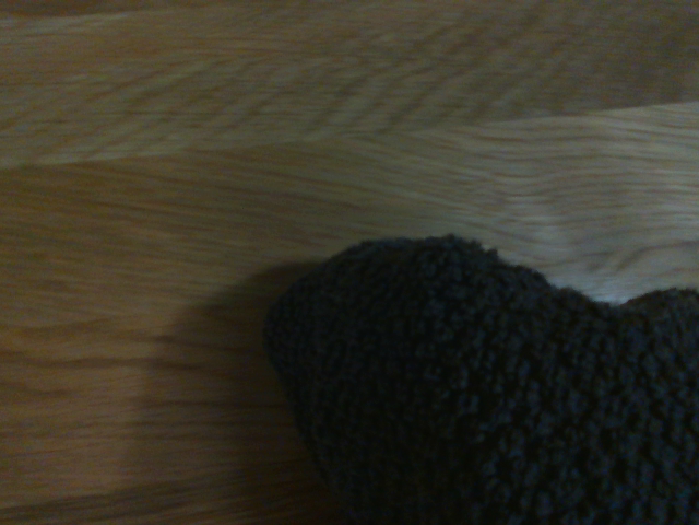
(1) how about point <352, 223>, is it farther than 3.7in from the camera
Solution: Yes
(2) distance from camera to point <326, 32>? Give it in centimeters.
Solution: 21.7
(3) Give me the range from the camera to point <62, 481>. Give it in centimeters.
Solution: 18.1
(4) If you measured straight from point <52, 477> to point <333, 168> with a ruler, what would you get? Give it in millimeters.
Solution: 119
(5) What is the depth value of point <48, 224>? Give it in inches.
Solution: 7.6
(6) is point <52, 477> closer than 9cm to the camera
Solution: No
